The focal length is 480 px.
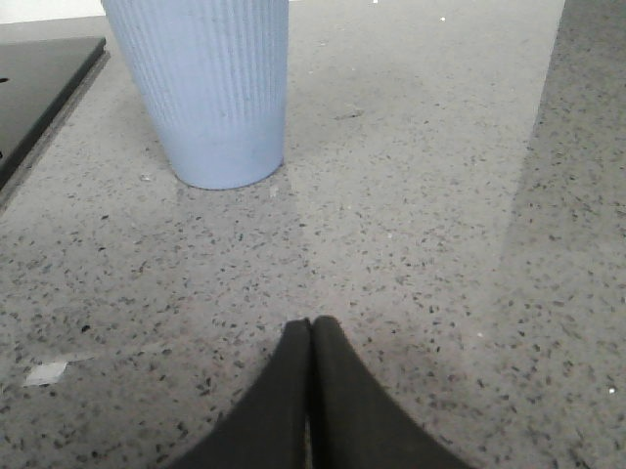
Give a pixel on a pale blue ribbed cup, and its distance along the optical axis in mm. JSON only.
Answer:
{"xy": [203, 88], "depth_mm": 182}

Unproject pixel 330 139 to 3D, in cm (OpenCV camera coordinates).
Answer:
(0.7, -4.7, 26.5)

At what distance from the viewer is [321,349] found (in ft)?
0.31

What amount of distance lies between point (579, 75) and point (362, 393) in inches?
12.68

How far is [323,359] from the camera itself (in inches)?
3.62

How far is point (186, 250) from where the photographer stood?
193mm

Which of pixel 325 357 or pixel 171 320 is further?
pixel 171 320

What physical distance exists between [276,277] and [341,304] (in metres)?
0.03

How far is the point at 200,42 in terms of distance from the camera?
0.17 metres

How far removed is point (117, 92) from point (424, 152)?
214mm

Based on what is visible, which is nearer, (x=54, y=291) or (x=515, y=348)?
(x=515, y=348)

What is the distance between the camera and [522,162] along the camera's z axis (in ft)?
0.78

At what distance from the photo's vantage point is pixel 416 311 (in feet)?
0.54

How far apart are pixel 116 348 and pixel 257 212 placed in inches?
3.23

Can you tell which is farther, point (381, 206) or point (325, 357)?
point (381, 206)

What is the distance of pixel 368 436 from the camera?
68mm

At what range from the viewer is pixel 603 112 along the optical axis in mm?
278

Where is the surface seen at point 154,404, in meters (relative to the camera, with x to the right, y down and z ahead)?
(-0.047, 0.052, 0.139)
